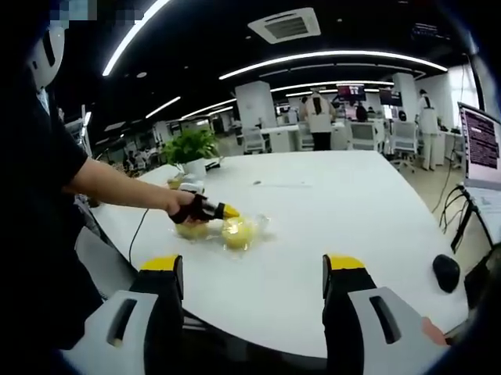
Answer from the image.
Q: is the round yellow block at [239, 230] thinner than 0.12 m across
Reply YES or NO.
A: YES.
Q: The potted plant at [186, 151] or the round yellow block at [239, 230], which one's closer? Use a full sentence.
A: In the depth comparison of the round yellow block at [239, 230] and the potted plant at [186, 151], the closer one is the round yellow block.
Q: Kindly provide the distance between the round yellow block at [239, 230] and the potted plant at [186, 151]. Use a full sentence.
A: The Euclidean distance from the round yellow block at [239, 230] to the potted plant at [186, 151] measures 0.646 m.
